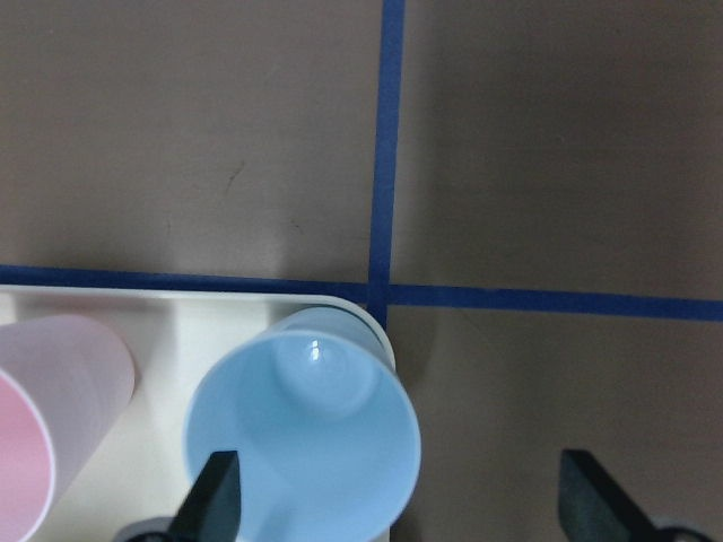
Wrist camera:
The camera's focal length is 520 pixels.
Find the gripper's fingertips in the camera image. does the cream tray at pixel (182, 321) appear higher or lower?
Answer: The cream tray at pixel (182, 321) is higher in the camera image.
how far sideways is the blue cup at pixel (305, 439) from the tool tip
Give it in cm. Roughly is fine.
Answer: Something like 4 centimeters to the left.
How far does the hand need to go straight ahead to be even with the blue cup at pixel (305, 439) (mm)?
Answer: 70 millimeters along the approach axis.
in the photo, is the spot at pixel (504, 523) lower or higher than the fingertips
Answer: The spot at pixel (504, 523) is lower in the photo.
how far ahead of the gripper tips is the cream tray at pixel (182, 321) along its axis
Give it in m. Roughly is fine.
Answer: 0.09 meters in the pointing direction.
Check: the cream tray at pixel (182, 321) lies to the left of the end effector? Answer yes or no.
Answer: Yes.
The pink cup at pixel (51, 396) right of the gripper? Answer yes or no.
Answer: No.
